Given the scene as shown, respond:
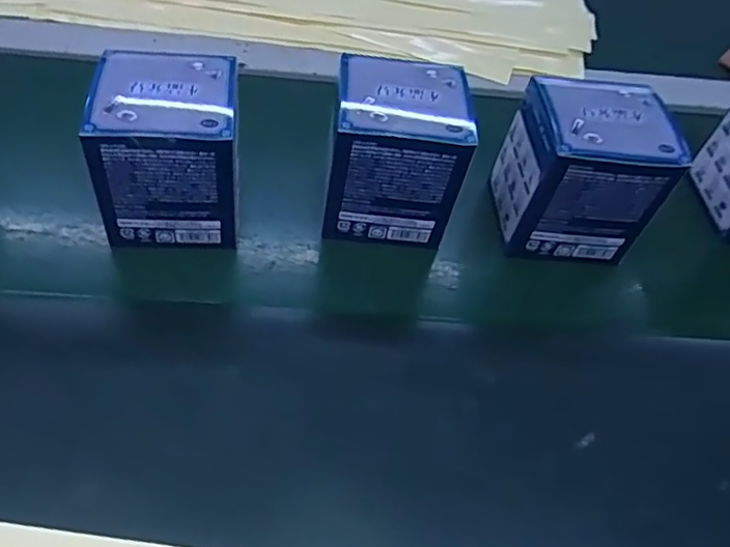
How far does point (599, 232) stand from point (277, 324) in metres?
0.218

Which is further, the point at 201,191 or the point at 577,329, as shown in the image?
the point at 577,329

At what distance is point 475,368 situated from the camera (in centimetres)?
36.8

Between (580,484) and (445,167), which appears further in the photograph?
(445,167)

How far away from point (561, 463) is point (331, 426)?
124mm

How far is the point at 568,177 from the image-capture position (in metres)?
0.368

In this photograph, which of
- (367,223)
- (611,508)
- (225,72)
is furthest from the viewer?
(367,223)

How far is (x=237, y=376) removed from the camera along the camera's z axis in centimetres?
33.5

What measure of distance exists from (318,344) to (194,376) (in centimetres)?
7.7

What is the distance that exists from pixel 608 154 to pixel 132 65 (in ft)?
0.927

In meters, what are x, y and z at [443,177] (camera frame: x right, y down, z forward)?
(0.046, -0.058, 0.366)

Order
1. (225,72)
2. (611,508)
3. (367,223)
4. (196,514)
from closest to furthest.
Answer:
(196,514) → (611,508) → (225,72) → (367,223)

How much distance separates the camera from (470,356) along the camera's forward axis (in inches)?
14.85

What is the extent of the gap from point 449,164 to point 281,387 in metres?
0.162

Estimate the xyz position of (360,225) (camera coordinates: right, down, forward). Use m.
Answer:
(-0.003, -0.032, 0.398)

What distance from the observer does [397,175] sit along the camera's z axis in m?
0.365

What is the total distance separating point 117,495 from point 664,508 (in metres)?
0.278

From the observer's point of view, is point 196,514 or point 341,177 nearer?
point 196,514

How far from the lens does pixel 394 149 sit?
1.154 feet

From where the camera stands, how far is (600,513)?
0.319 meters

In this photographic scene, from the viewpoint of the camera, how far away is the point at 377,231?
0.404m

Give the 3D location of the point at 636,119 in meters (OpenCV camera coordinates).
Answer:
(0.164, -0.094, 0.380)

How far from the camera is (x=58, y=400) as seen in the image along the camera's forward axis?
31.2cm
